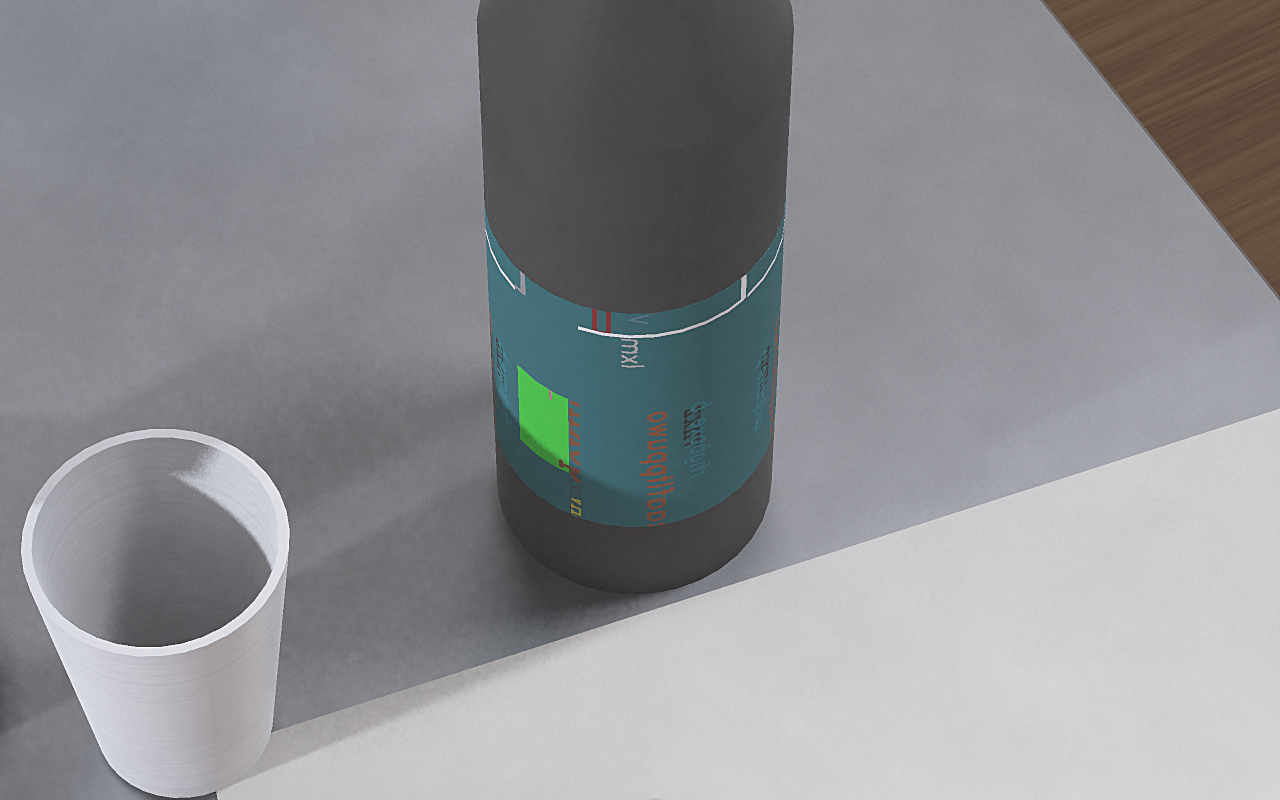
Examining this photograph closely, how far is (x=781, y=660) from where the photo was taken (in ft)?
4.64

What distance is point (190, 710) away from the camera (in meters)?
1.33

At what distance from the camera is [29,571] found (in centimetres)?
131.0

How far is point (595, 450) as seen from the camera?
1365 mm

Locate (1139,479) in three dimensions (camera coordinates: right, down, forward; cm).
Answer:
(15.9, 2.5, 145.3)

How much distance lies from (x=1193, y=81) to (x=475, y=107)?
988 millimetres

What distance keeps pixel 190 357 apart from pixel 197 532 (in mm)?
125

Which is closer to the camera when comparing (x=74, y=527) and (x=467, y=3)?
(x=74, y=527)

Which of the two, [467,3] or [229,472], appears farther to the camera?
[467,3]

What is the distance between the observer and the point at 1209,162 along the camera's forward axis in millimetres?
2426

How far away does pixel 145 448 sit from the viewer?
1.34 metres

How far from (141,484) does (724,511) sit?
18.4 centimetres

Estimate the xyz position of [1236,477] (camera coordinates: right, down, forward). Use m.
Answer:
(0.190, 0.025, 1.453)

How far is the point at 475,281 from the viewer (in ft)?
4.91

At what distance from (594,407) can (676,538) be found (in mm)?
78

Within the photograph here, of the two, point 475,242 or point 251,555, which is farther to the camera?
point 475,242

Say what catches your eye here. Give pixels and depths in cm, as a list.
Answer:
- cup (161, 581): 138.7 cm

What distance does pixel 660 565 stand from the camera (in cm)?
141.8
